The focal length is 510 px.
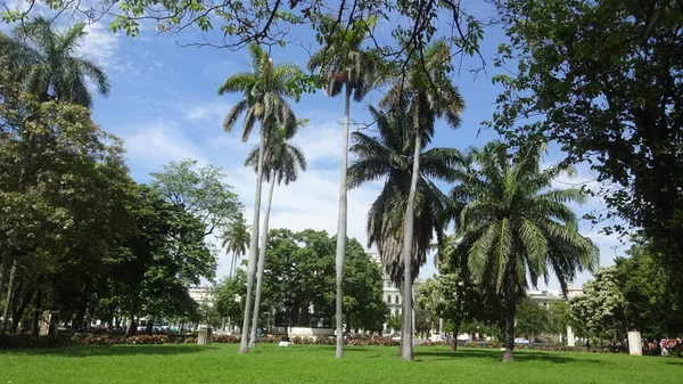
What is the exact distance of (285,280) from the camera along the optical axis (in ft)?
162

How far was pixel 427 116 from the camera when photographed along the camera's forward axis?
23.2 m

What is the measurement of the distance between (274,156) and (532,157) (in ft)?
83.2

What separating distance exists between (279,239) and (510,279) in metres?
30.6

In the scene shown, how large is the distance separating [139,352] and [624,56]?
872 inches

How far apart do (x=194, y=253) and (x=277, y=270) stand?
15.7m

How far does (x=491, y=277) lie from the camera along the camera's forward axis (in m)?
22.4

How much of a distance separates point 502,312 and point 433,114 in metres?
11.4

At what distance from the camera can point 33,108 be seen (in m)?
20.0

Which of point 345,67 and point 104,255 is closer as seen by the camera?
point 345,67

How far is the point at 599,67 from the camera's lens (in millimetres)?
7367

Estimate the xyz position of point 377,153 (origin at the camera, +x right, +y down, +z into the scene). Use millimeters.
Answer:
(1829, -1974, 26078)

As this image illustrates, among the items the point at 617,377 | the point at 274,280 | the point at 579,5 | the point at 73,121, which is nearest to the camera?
the point at 579,5

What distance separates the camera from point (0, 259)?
853 inches

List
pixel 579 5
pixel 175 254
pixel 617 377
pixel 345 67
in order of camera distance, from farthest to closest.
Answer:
pixel 175 254 → pixel 617 377 → pixel 579 5 → pixel 345 67

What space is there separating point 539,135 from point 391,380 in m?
7.90

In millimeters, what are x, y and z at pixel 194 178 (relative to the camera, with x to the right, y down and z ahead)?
(-10371, -961, 35969)

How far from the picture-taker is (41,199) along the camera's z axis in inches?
741

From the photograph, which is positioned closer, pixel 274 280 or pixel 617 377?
pixel 617 377

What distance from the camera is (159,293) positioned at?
1304 inches

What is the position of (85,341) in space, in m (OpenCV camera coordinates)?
(-14.38, 8.39, 28.77)

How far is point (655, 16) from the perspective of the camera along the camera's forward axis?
4.97m
